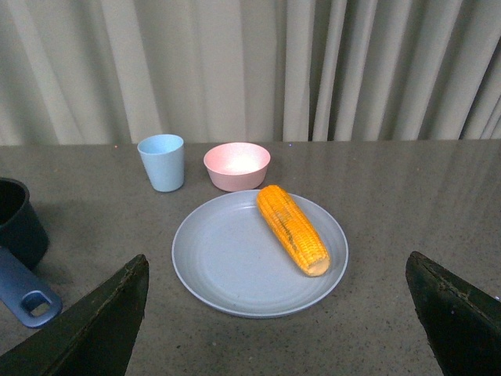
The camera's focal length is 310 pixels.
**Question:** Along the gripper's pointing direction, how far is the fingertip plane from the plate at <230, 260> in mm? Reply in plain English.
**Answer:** Looking down the gripper's axis, the fingertips are behind the plate by 235 mm.

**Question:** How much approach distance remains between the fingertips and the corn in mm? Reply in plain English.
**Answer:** The gripper's remaining advance to be level with the corn is 257 mm.

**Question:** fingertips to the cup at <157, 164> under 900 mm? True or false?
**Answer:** True

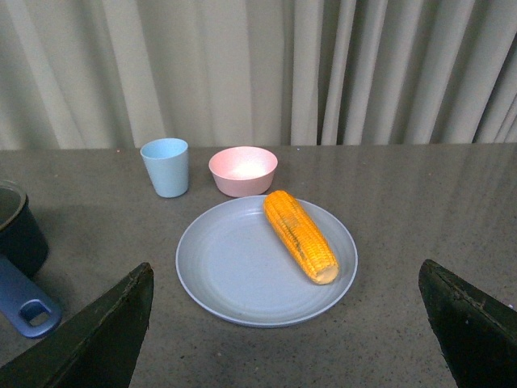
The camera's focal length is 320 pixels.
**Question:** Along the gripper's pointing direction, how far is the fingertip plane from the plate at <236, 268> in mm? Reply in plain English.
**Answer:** Looking down the gripper's axis, the fingertips are behind the plate by 234 mm.

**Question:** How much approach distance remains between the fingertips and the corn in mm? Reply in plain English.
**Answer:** The gripper's remaining advance to be level with the corn is 274 mm.

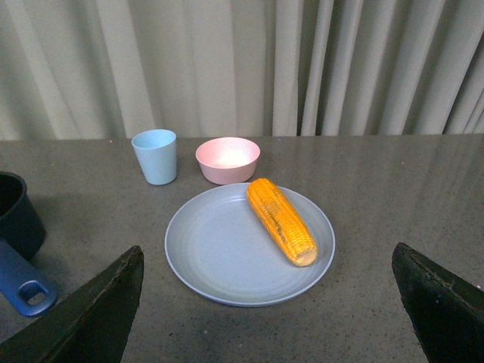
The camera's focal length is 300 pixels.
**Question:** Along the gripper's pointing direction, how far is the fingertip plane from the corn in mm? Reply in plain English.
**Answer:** Looking down the gripper's axis, the fingertips are behind the corn by 231 mm.

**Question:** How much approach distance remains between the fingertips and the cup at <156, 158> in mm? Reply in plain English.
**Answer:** The gripper's remaining advance to be level with the cup at <156, 158> is 390 mm.

